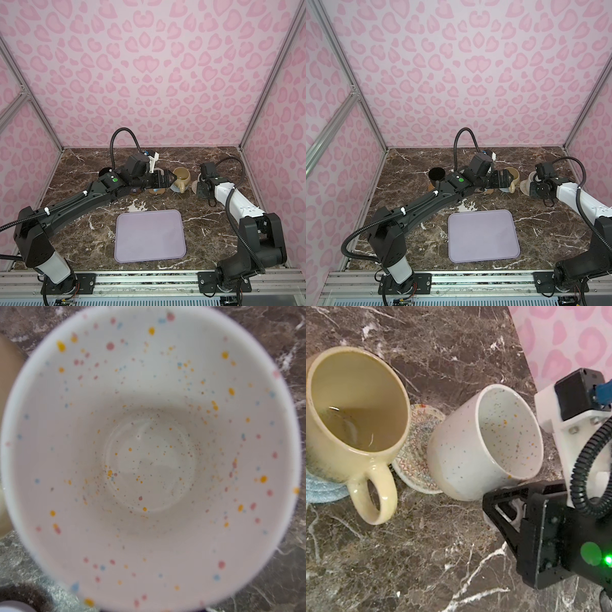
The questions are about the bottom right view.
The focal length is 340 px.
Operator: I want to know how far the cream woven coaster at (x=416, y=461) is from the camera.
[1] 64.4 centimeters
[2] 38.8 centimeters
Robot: 2
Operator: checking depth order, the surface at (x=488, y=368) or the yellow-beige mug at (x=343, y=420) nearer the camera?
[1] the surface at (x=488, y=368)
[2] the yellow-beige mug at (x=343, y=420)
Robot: 2
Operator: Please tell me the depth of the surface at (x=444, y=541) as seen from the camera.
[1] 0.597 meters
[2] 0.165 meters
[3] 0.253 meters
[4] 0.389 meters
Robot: 4
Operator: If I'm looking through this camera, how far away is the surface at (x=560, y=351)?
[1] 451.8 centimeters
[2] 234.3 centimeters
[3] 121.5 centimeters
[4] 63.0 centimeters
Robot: 4
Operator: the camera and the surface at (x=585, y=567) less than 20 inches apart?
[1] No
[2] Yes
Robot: 2
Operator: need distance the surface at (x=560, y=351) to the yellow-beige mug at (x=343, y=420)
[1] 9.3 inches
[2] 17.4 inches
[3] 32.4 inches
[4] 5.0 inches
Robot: 2
